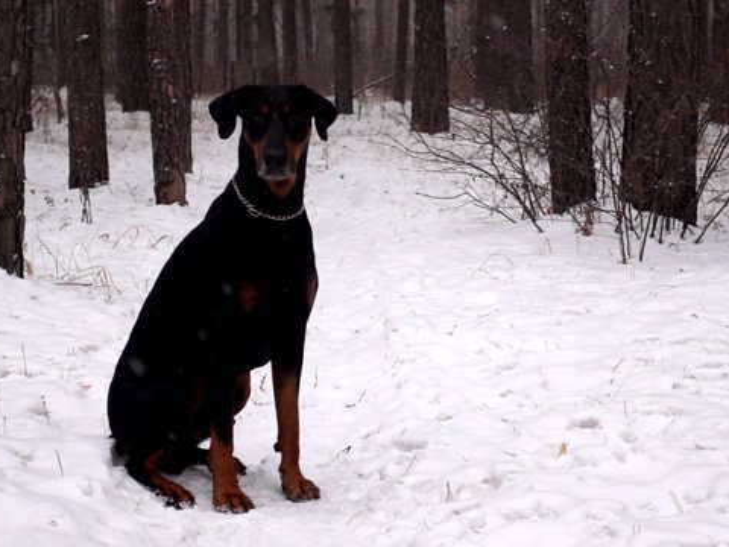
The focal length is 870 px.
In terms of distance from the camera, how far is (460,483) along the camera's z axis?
385 centimetres

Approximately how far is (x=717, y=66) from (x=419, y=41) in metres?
11.5

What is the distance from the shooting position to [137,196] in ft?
44.9

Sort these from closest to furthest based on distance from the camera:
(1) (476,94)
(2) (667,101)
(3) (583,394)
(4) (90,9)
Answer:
1. (3) (583,394)
2. (2) (667,101)
3. (1) (476,94)
4. (4) (90,9)

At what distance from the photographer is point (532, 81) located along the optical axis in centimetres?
989

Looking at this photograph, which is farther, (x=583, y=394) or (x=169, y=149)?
(x=169, y=149)

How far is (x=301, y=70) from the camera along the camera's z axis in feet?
103

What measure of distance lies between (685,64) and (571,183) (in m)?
1.70

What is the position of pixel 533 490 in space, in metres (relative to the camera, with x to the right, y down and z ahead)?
(0.70, 0.90, 3.61)

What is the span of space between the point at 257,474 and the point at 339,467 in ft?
1.42

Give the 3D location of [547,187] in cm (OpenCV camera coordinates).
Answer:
(208, -98, 986)

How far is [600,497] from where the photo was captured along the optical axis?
345 centimetres

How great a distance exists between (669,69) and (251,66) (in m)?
20.3

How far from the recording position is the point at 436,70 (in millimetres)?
19131

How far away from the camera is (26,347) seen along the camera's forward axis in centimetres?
574

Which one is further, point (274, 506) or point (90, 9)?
point (90, 9)

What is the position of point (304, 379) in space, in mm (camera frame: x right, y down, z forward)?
(-418, 738, 6118)

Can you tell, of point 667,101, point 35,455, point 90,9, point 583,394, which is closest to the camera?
point 35,455

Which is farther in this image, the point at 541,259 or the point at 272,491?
the point at 541,259

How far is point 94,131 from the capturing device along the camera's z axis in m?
14.2

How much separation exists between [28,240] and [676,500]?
7538 mm

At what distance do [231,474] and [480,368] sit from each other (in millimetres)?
2131

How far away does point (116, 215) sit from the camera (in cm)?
1173
